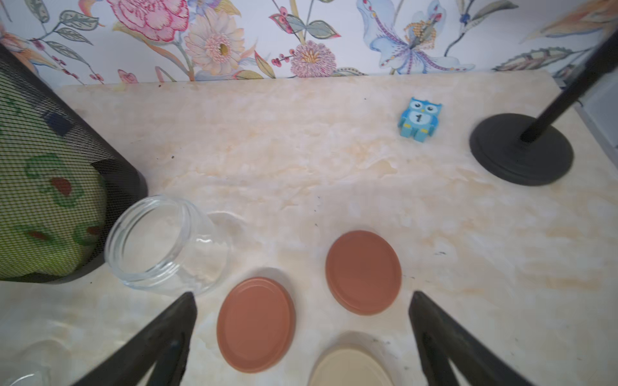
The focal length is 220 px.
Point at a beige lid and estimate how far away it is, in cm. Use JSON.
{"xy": [349, 367], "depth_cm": 20.2}
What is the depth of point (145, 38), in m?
0.428
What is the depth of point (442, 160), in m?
0.321
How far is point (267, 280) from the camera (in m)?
0.250
